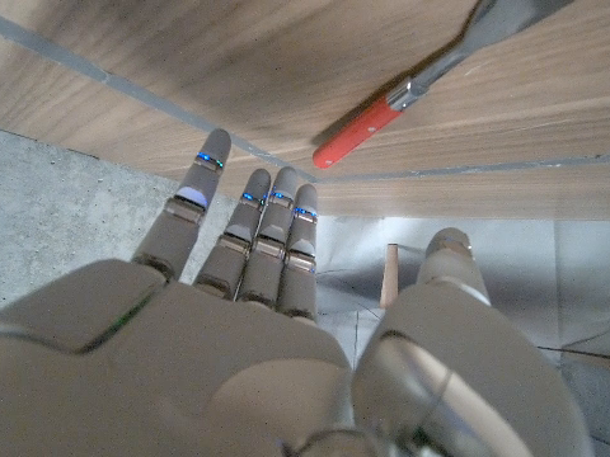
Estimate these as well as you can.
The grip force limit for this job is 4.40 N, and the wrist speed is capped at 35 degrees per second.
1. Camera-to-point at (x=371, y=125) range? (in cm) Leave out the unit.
15.6
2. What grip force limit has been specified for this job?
The specified grip force limit is 4.40 N.
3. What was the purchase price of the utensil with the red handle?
The photo does not reveal its purchase price.
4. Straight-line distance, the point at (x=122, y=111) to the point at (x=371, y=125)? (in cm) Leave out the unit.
17.6
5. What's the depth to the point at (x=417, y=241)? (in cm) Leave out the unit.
51.5
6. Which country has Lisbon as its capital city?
Portugal.
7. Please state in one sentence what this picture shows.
The picture shows a grey robotic hand near a wood-grain surface on which a metal utensil with a red handle is lying.
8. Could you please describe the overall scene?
A grey mechanical hand with small blue lights on its fingers extends into view from the bottom of the photo. Beyond it is a wood-grain surface marked with grey strips, on which a red-handled metal utensil rests, partly cut off by the edge of the frame. A grey floor-like area is visible below the wooden surface.
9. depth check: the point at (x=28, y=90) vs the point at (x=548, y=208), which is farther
point at (x=548, y=208)
